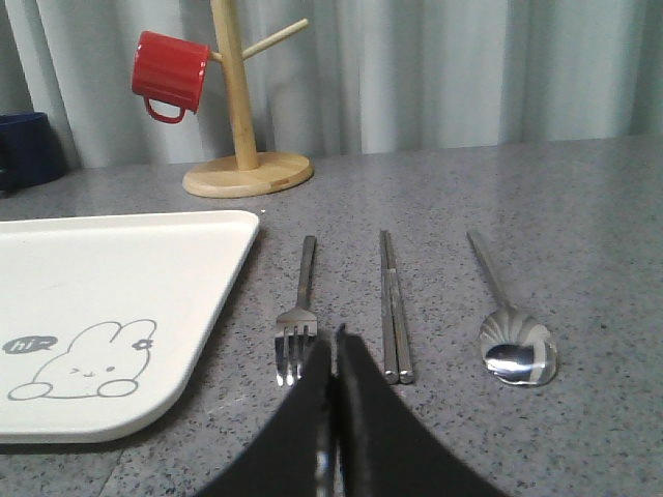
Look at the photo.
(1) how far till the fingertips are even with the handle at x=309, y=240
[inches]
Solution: 11.4 inches.
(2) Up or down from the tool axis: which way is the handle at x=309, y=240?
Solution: Down.
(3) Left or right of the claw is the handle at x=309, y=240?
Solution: Left.
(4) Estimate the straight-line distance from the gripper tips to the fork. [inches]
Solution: 6.6 inches.
